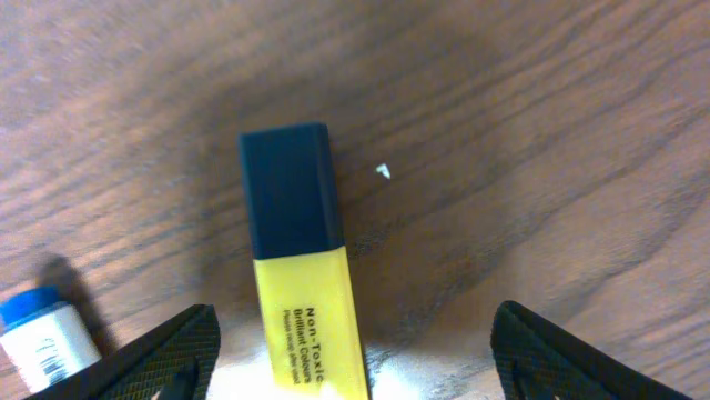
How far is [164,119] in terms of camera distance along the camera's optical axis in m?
0.11

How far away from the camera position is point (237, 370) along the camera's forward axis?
0.360ft

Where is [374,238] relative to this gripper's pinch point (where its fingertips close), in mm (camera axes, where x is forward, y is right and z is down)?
(14, 7, -23)

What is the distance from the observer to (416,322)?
0.11 m

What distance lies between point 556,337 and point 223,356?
91mm

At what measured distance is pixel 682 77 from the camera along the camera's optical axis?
0.11 meters

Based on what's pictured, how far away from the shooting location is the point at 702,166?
0.11m

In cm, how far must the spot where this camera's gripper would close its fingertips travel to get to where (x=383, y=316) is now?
1.7

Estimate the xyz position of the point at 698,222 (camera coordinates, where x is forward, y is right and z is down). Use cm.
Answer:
(10.6, 10.3, 0.7)

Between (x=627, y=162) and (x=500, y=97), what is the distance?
0.04m

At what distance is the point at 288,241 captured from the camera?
0.288 feet

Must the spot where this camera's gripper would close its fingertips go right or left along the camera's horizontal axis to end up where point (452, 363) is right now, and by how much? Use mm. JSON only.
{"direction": "right", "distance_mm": 30}

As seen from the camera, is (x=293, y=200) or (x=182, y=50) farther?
(x=182, y=50)

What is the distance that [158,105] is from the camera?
0.361 ft

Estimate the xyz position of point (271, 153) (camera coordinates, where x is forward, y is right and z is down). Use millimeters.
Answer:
(88, -20, -11)

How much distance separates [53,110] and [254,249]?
8.3cm

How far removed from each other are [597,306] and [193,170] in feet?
0.42

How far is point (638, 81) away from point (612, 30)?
0.02 m

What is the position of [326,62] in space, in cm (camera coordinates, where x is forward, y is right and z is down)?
(10.9, -0.8, -4.1)

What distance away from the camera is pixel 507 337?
86 mm

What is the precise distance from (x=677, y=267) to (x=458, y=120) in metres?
0.08

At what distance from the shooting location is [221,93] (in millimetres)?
110

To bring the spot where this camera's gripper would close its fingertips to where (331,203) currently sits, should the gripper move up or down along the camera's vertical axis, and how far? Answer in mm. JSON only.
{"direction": "up", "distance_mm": 33}

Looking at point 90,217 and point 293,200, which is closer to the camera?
point 293,200

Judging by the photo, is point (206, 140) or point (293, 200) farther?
point (206, 140)
